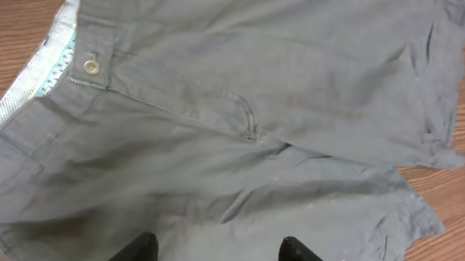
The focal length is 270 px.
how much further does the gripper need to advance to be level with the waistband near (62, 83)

Approx. 8.0 inches.

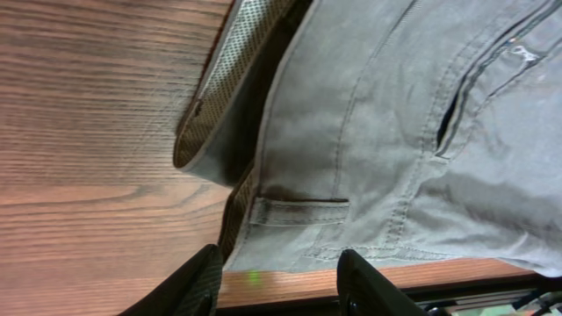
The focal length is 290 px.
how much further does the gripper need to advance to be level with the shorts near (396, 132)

Approx. 2.8 inches.

